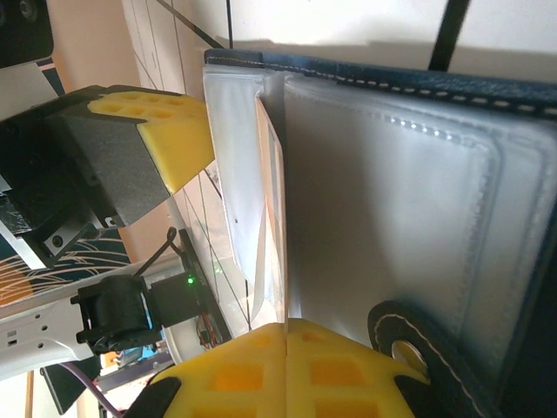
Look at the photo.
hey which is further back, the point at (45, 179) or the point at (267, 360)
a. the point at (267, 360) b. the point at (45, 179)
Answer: b. the point at (45, 179)
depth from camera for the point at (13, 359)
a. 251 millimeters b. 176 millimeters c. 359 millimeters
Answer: c. 359 millimeters
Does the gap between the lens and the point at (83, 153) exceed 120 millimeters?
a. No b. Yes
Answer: b. Yes
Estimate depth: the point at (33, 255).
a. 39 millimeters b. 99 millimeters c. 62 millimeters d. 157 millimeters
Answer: d. 157 millimeters
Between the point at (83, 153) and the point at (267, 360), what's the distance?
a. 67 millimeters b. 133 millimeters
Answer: b. 133 millimeters
